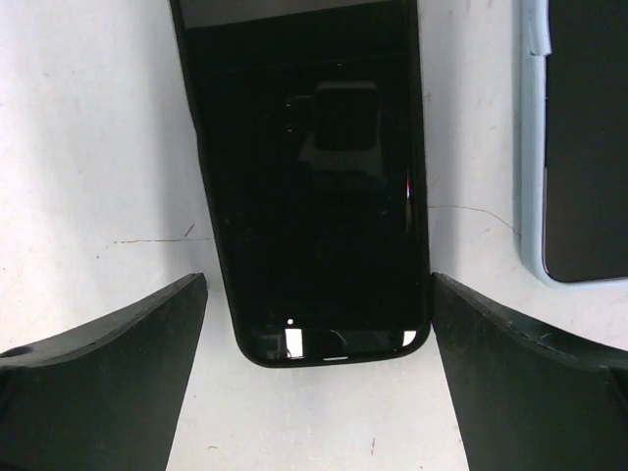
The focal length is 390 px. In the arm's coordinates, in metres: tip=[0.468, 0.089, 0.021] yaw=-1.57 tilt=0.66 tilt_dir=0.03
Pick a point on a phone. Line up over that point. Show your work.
Phone: pixel (306, 98)
Spot straight below the gripper: (315, 282)
Offset right in the picture ~ -0.002 m
Offset up in the picture ~ 0.067 m
Picture right, in the arm's axes = (cos(yaw), sin(yaw)) = (cos(-1.57), sin(-1.57)) = (0.001, -1.000)
Picture up, in the arm's axes = (-sin(yaw), cos(yaw)) = (1.000, 0.001)
Move = offset right * picture right + offset up * picture up = -0.002 * (0.001, -1.000) + 0.067 * (1.000, 0.001) = (0.067, 0.002) m
Goal = tip + move = (0.468, 0.089) + (0.067, 0.002) = (0.535, 0.091) m
Length of the move = sqrt(0.067**2 + 0.002**2) = 0.067 m
Already lined up (within 0.02 m)? 0.067 >= 0.02, so no
